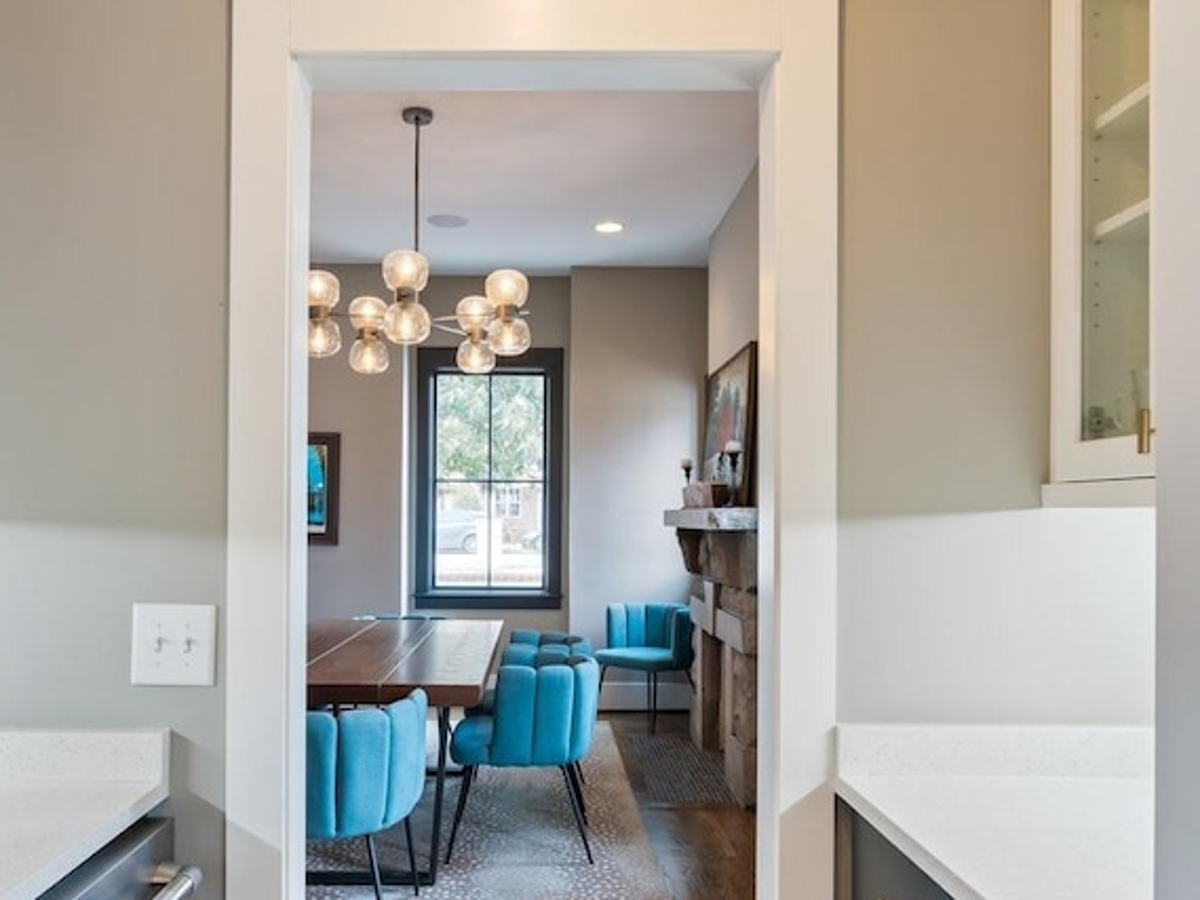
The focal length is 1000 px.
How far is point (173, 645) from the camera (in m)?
1.547
